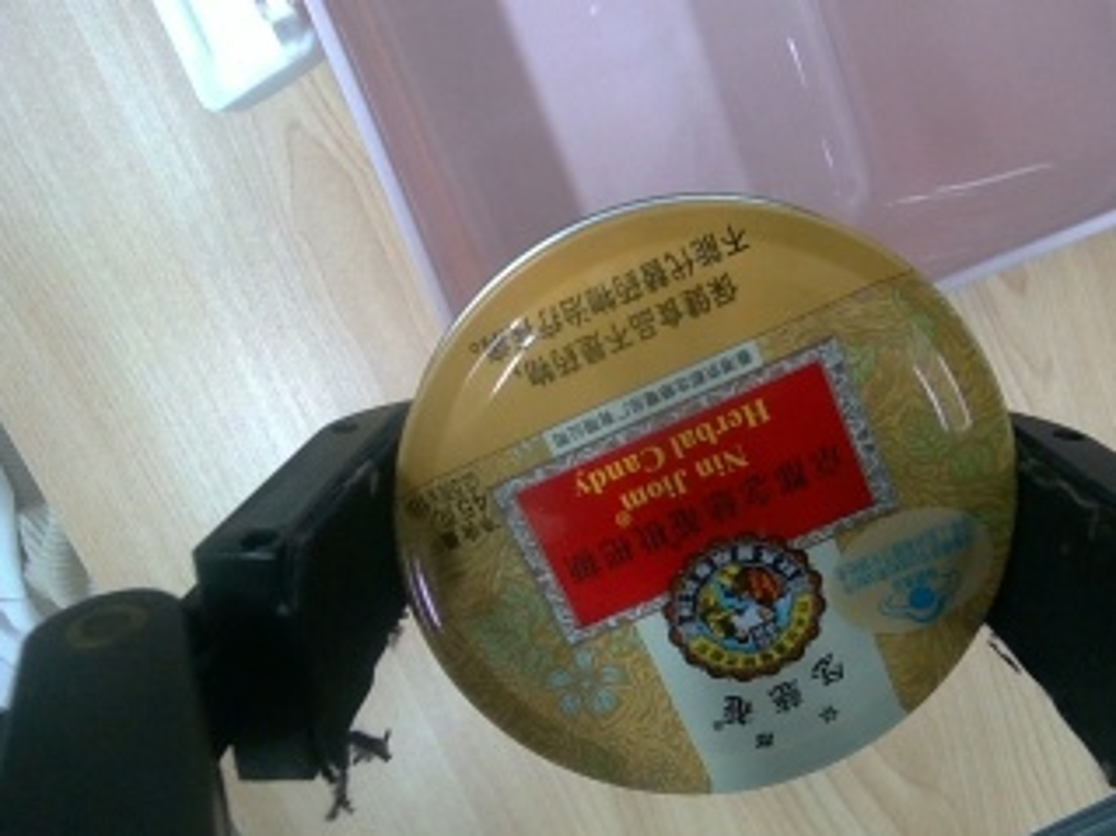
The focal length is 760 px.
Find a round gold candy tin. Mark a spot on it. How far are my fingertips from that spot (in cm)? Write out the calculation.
Where the fingertips would meet: at (674, 477), depth ≈ 11.2 cm
Round gold candy tin: at (704, 449), depth ≈ 8.0 cm
Ahead = object depth − fingertip depth = 8.0 − 11.2 = -3.2 cm
Right of the fingertips ≈ 0.1 cm
Down from the fingertips ≈ -0.5 cm
Total distance = √(ahead² + right² + down²) = √((-3.2)² + 0.1² + (-0.5)²) = 3.2 cm
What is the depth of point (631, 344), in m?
0.078
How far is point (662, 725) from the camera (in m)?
0.087
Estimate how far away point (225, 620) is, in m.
0.067
